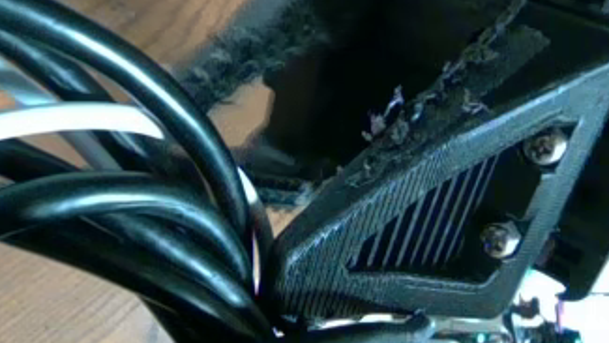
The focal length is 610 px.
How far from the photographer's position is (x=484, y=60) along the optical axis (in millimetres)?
114

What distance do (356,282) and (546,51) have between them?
5.5 centimetres

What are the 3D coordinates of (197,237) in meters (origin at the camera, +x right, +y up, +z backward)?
(-0.015, -0.009, -0.084)

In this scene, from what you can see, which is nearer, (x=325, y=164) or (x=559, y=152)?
(x=559, y=152)

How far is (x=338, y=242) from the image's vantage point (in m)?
0.09

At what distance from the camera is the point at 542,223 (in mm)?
125

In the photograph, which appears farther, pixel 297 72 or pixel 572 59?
pixel 297 72

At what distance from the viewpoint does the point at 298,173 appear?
15.4 cm

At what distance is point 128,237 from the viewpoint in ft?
0.26

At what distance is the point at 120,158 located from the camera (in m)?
0.09

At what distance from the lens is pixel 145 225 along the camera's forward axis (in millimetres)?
79

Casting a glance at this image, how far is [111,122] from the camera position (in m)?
0.08

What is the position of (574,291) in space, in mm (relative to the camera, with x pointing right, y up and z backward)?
(64, -28, -150)

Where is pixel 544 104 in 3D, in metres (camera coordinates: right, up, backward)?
(0.041, 0.012, -0.107)

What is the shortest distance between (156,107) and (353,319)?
50 millimetres

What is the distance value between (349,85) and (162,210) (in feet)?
0.28

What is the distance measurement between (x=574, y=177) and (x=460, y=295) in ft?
0.10

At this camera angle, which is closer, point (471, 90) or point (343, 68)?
point (471, 90)

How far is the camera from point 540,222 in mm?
124

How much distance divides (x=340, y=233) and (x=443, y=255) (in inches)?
1.31

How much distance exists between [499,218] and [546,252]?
0.04 m
